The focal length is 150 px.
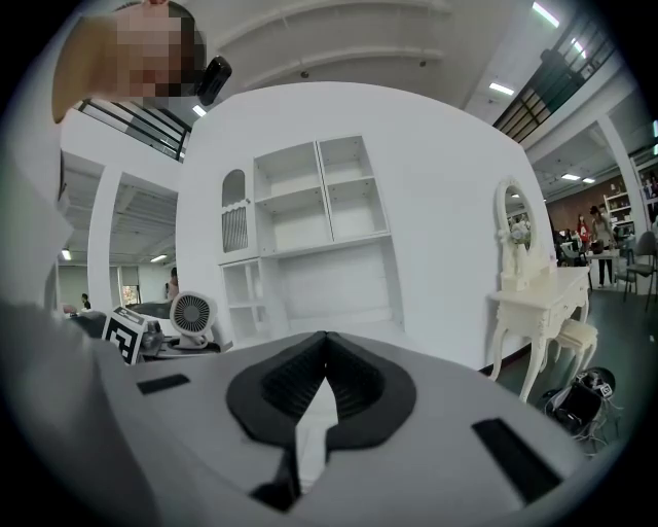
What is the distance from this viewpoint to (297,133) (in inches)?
43.06

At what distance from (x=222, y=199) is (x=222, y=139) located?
1142mm

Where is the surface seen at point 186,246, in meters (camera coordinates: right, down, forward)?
(-1.486, -0.119, 1.300)

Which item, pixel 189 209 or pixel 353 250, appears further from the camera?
pixel 189 209

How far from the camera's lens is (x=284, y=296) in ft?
3.332

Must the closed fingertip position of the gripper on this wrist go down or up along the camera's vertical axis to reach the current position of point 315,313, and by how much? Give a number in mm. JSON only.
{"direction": "down", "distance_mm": 331}

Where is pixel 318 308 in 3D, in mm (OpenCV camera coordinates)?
(-66, 346, 1033)

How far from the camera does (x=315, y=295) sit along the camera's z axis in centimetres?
104.1

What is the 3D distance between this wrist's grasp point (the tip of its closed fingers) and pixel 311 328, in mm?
985

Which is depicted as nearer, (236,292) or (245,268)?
(236,292)

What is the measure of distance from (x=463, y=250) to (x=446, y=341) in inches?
25.87

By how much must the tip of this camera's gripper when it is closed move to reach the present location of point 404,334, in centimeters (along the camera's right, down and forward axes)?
(40.3, 34.1, 60.2)

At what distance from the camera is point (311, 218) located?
3.380 ft

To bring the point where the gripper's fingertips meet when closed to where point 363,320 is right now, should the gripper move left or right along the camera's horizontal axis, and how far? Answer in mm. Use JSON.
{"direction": "right", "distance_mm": 240}

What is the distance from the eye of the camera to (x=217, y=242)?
827 mm

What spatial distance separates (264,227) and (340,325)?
78.7 centimetres

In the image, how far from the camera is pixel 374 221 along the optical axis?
0.961 metres

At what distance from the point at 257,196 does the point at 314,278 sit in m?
0.639

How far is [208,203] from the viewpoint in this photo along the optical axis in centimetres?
124.0

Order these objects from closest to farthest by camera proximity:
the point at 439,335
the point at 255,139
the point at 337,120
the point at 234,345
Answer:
the point at 234,345 < the point at 439,335 < the point at 337,120 < the point at 255,139

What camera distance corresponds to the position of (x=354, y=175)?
1.017 m

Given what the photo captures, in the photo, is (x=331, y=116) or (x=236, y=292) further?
(x=331, y=116)

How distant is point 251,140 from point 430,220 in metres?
1.674

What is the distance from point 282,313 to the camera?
0.943 meters

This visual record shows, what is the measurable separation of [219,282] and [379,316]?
1310mm

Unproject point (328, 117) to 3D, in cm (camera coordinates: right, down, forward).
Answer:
(0.5, -119.3, 106.0)

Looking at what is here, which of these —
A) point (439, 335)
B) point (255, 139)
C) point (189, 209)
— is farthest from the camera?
point (189, 209)
